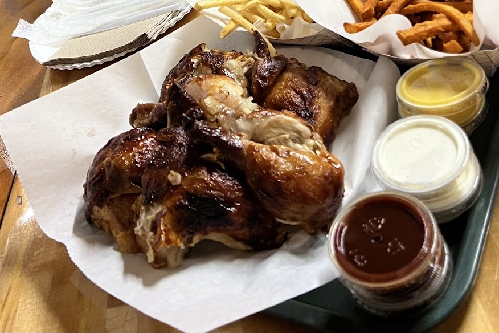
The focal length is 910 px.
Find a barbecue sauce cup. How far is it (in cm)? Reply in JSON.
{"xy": [390, 253], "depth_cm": 59.4}
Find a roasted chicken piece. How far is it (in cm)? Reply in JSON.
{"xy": [172, 199], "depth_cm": 65.6}
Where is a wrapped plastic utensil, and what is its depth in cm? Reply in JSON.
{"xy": [110, 0], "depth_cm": 92.6}
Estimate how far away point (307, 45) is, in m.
0.80
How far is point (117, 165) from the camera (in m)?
0.68
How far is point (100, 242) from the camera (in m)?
0.69
